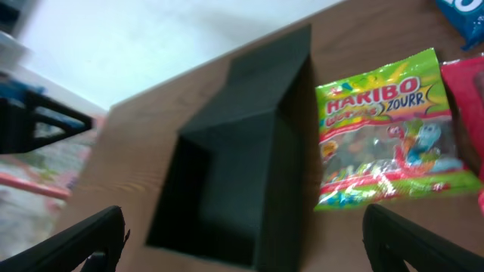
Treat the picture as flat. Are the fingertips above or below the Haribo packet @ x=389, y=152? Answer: below
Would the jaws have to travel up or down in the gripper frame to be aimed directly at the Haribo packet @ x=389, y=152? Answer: down
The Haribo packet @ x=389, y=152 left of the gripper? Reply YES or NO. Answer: NO
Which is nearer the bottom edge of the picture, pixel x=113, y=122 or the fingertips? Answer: the fingertips
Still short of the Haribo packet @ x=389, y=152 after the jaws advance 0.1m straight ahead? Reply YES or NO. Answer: YES
